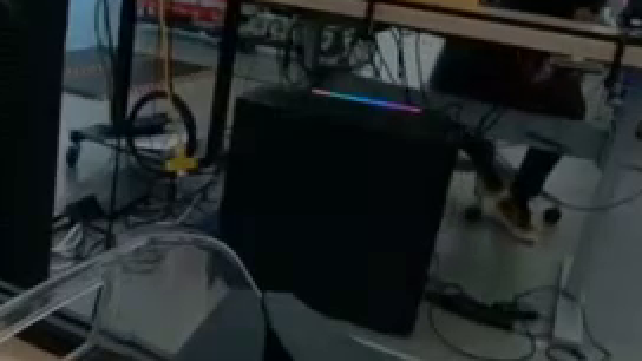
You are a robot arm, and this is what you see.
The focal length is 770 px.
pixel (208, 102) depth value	10ft.
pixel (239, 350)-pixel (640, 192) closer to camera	Pixel (239, 350).
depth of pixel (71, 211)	8ft.
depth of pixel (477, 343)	7ft.
